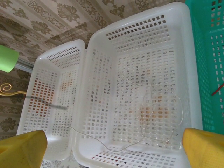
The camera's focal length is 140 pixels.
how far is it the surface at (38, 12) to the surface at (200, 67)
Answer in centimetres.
47

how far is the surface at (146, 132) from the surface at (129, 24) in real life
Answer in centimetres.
28

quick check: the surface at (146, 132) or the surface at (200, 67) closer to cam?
surface at (200, 67)

